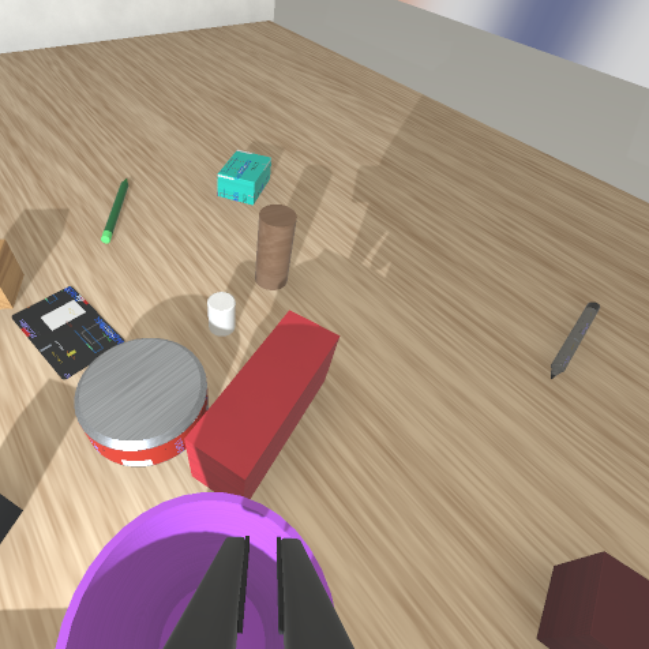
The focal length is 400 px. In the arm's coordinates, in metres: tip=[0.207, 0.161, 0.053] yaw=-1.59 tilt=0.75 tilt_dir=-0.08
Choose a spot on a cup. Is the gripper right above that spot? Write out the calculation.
Cup: pixel (169, 571)
Going straight down, the gripper lands at: (252, 580)
Gap right in the image: about -0.039 m
Gap up in the image: about 0.000 m
Image right, in the arm's axes = (cos(yaw), sin(yaw)) = (cos(-1.59), sin(-1.59)) = (-0.019, -1.000)
Image up, in the arm's axes = (-sin(yaw), cos(yaw)) = (1.000, -0.019)
Move = gap right * image right + gap up * image up = -0.039 * (-0.019, -1.000) + 0.000 * (1.000, -0.019) = (0.001, 0.039) m
Goal = tip + move = (0.207, 0.161) + (0.001, 0.039) = (0.208, 0.200) m
Distance to move = sqrt(0.001^2 + 0.039^2) = 0.039 m
Lined up (within 0.02 m)? 0.039 >= 0.02, so no
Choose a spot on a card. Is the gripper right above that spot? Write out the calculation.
Card: pixel (67, 331)
Going straight down, the gripper lands at: (252, 580)
Gap right in the image: about -0.159 m
Gap up in the image: about 0.172 m
Image right, in the arm's axes = (cos(yaw), sin(yaw)) = (cos(-1.59), sin(-1.59)) = (-0.019, -1.000)
Image up, in the arm's axes = (-sin(yaw), cos(yaw)) = (1.000, -0.019)
Move = gap right * image right + gap up * image up = -0.159 * (-0.019, -1.000) + 0.172 * (1.000, -0.019) = (0.175, 0.156) m
Goal = tip + move = (0.207, 0.161) + (0.175, 0.156) = (0.382, 0.317) m
Distance to move = sqrt(0.175^2 + 0.156^2) = 0.234 m
Lined up (within 0.02 m)? 0.234 >= 0.02, so no
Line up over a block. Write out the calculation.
Block: pixel (261, 408)
Going straight down, the gripper lands at: (252, 580)
Gap right in the image: about -0.001 m
Gap up in the image: about 0.082 m
Image right, in the arm's axes = (cos(yaw), sin(yaw)) = (cos(-1.59), sin(-1.59)) = (-0.019, -1.000)
Image up, in the arm's axes = (-sin(yaw), cos(yaw)) = (1.000, -0.019)
Move = gap right * image right + gap up * image up = -0.001 * (-0.019, -1.000) + 0.082 * (1.000, -0.019) = (0.082, -0.001) m
Goal = tip + move = (0.207, 0.161) + (0.082, -0.001) = (0.289, 0.160) m
Distance to move = sqrt(0.082^2 + (-0.001)^2) = 0.082 m
Lined up to begin with (within 0.02 m)? 0.082 >= 0.02, so no
